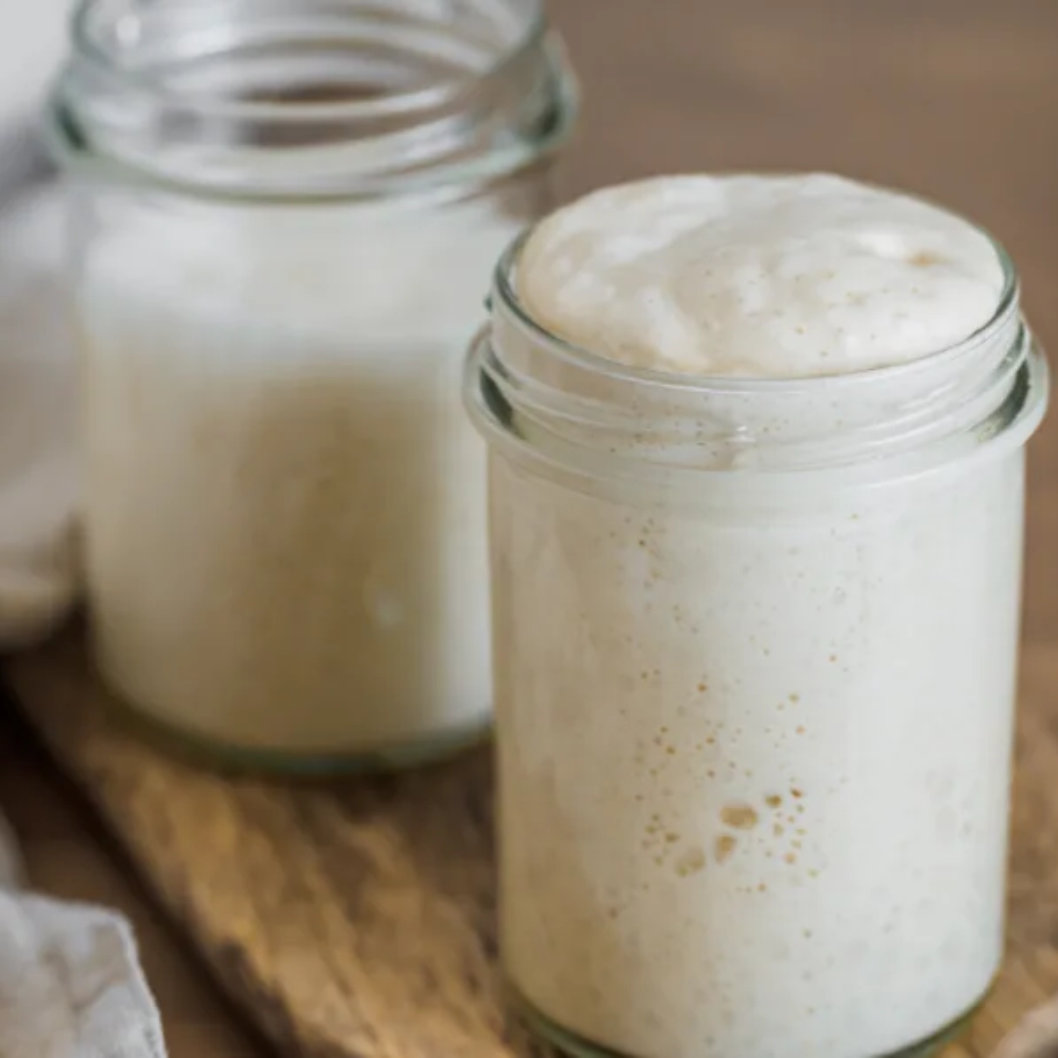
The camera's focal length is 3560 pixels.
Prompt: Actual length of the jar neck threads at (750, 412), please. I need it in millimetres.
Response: 86

